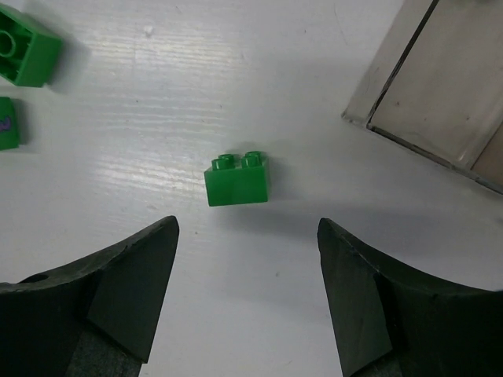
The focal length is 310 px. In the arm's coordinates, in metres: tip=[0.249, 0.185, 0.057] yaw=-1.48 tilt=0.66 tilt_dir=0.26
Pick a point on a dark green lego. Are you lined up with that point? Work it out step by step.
Dark green lego: at (236, 181)
Going straight down, the gripper lands at: (259, 200)
Error right in the picture ≈ -0.008 m
Error up in the picture ≈ 0.018 m
Picture right, in the arm's axes = (cos(yaw), sin(yaw)) = (cos(-1.48), sin(-1.48)) = (0.091, -0.996)
Picture up, in the arm's axes = (-sin(yaw), cos(yaw)) = (0.996, 0.091)
Move = error right · picture right + error up · picture up = -0.008 · (0.091, -0.996) + 0.018 · (0.996, 0.091) = (0.017, 0.010) m
Target = tip + move = (0.249, 0.185) + (0.017, 0.010) = (0.266, 0.195) m
Length of the move = √(0.017² + 0.010²) = 0.01972 m
Lined up (within 0.02 m)? 0.01972 < 0.02, so yes
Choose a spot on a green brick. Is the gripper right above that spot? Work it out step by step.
Green brick: at (9, 135)
Going straight down, the gripper lands at: (259, 200)
Error right in the picture ≈ -0.154 m
Error up in the picture ≈ 0.041 m
Picture right, in the arm's axes = (cos(yaw), sin(yaw)) = (cos(-1.48), sin(-1.48)) = (0.091, -0.996)
Picture up, in the arm's axes = (-sin(yaw), cos(yaw)) = (0.996, 0.091)
Move = error right · picture right + error up · picture up = -0.154 · (0.091, -0.996) + 0.041 · (0.996, 0.091) = (0.027, 0.157) m
Target = tip + move = (0.249, 0.185) + (0.027, 0.157) = (0.276, 0.342) m
Length of the move = √(0.027² + 0.157²) = 0.159 m
Lined up (within 0.02 m)? 0.159 ≥ 0.02, so no
